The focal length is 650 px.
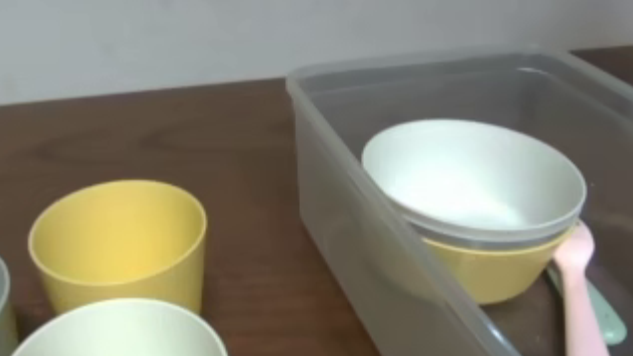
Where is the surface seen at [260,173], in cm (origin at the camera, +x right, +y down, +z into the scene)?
(-4.2, -0.3, 47.9)

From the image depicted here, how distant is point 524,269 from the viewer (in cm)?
33.9

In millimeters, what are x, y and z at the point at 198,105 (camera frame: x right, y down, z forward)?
(-104, -63, 571)

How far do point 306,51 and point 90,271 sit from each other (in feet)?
1.212

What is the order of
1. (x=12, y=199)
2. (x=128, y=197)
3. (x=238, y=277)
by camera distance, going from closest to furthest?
(x=128, y=197) → (x=238, y=277) → (x=12, y=199)

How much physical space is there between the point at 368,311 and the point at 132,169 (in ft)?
0.765

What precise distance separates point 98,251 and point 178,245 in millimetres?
39

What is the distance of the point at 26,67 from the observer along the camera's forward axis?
0.545 metres

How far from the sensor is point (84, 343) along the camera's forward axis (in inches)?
8.96

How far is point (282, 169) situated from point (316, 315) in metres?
0.158

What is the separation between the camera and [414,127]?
40.3 centimetres

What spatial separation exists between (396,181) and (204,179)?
5.89 inches

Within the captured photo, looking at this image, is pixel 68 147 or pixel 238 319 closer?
pixel 238 319

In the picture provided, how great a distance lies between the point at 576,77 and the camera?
408 mm

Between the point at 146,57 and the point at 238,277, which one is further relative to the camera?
the point at 146,57

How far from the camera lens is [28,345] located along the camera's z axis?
8.30 inches

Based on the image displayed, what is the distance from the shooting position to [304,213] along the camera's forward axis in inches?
16.33

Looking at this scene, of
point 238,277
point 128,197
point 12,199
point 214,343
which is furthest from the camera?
point 12,199

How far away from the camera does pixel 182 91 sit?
59.4cm

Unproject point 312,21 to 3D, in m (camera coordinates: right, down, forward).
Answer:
(-0.006, -0.140, 0.605)

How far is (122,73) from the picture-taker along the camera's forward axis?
57.4 centimetres

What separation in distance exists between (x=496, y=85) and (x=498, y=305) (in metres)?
0.150
